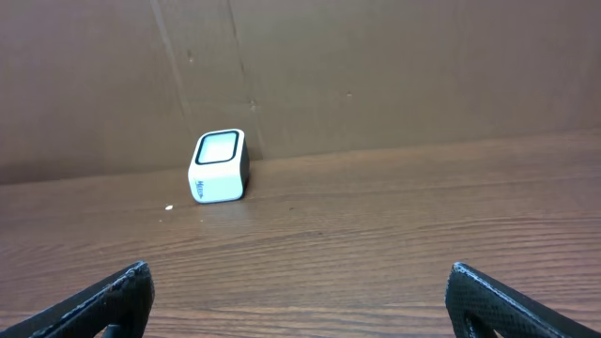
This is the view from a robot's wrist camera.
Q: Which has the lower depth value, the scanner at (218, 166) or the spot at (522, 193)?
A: The spot at (522, 193).
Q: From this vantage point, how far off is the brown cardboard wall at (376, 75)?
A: Roughly 56.5 cm from the viewpoint.
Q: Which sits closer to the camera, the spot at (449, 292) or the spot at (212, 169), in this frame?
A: Pretty sure it's the spot at (449, 292).
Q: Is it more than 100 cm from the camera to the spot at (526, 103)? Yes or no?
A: no
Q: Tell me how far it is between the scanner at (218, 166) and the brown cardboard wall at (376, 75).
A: 33.0 cm or so.
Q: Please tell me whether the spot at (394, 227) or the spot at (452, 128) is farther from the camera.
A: The spot at (452, 128) lies farther out.
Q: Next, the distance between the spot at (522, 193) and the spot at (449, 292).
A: About 41.5 cm, straight-line.
